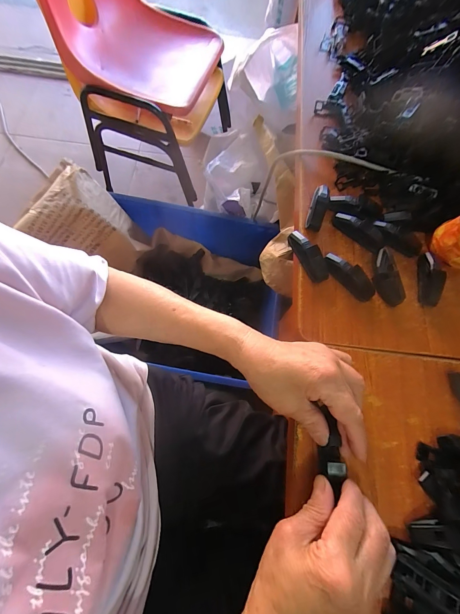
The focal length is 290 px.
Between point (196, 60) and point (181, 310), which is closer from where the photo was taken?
point (181, 310)

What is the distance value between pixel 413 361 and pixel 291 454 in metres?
0.18

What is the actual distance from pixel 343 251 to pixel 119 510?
0.38 metres

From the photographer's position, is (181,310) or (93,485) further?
(181,310)

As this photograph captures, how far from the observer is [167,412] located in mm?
380

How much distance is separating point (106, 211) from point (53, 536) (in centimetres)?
64.0

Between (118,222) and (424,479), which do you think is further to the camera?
(118,222)

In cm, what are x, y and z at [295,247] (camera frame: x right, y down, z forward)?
(8.4, -7.6, 37.6)

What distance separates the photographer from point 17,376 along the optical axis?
197 mm

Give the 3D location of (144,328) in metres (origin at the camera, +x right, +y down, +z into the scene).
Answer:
(-0.098, 0.025, 0.337)

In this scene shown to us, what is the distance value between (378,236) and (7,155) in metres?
1.43

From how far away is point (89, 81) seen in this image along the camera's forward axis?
71.2 centimetres

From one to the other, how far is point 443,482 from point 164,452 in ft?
0.97

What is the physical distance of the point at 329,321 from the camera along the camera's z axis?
354mm

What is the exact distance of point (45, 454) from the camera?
210 millimetres

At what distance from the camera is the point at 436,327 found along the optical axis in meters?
0.36

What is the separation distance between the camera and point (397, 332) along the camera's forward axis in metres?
0.35

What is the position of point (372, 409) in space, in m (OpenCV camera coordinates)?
(0.157, 0.113, 0.322)

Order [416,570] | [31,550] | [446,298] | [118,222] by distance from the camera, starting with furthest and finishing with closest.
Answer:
1. [118,222]
2. [446,298]
3. [416,570]
4. [31,550]

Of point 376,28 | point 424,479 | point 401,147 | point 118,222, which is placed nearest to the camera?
point 424,479

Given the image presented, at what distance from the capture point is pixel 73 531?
21.5 centimetres

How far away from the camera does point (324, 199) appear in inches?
15.42

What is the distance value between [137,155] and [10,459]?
2.977ft
